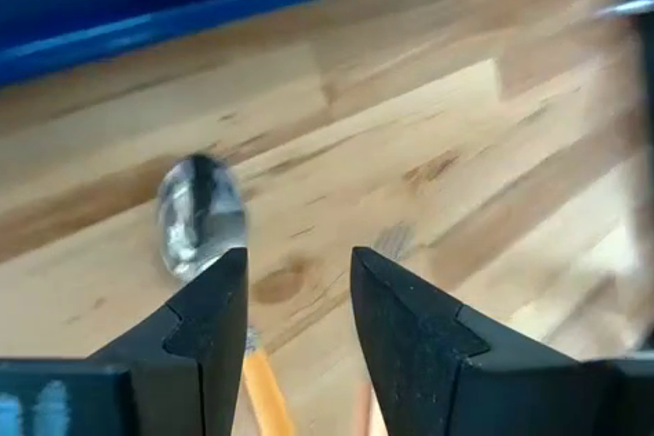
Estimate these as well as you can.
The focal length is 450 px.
whats the distance gripper tips -> the handle
Answer:
Approximately 5.6 inches
